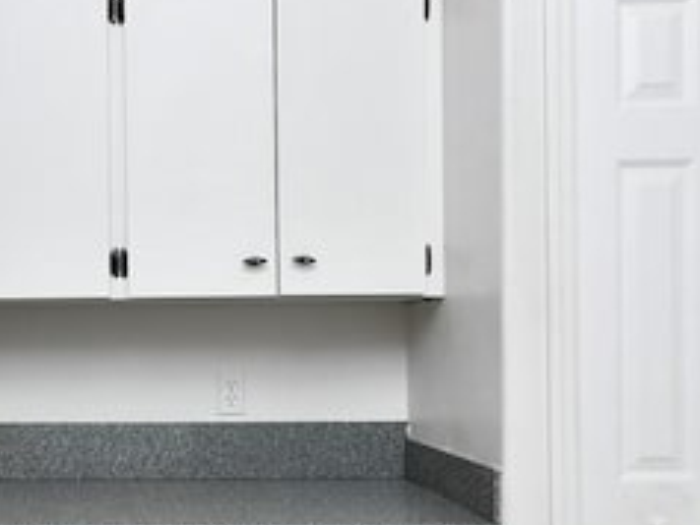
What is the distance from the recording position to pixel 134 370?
2827 mm

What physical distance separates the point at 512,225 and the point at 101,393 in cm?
114

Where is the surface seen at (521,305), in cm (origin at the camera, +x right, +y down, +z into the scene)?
(30, 8, 220)

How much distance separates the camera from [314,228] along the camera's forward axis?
261cm

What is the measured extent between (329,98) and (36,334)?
910 mm

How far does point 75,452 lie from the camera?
2.77 m

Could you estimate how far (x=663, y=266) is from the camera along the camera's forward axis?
2.28 metres

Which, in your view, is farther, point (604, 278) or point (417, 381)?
point (417, 381)

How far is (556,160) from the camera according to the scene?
7.32ft

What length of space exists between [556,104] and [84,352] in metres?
1.27

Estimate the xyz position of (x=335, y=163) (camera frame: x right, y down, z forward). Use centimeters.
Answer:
(-4, -22, 263)

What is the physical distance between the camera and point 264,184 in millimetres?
2602

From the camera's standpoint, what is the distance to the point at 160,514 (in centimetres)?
223

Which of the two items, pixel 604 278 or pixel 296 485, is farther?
pixel 296 485

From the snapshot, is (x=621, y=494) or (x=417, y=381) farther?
(x=417, y=381)

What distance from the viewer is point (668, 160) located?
2294 mm

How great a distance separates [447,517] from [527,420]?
0.84ft

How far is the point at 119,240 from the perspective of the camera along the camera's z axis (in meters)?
2.55

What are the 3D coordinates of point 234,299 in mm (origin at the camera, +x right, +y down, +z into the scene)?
(-268, 86, 2693)

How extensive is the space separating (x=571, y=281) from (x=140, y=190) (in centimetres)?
94

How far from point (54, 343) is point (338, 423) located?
2.40 feet
